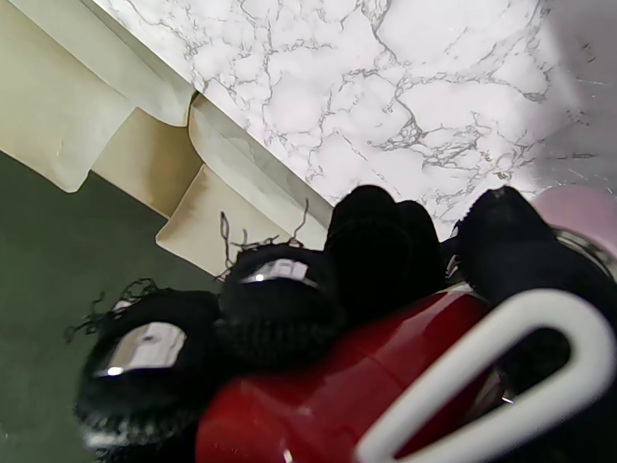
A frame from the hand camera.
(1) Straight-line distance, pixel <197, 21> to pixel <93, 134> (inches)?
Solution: 9.9 inches
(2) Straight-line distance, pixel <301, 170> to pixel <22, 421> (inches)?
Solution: 18.6 inches
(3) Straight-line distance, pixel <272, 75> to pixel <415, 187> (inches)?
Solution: 7.8 inches
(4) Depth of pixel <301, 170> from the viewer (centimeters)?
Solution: 52.7 centimeters
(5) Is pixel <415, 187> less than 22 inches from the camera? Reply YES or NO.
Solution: YES
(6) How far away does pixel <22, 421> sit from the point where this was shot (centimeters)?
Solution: 48.7 centimeters
